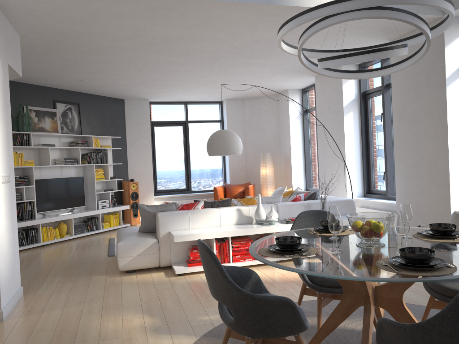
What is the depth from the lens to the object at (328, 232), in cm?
297.3
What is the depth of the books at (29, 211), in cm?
710.3
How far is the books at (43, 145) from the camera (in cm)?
747.2
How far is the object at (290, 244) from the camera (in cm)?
238.4
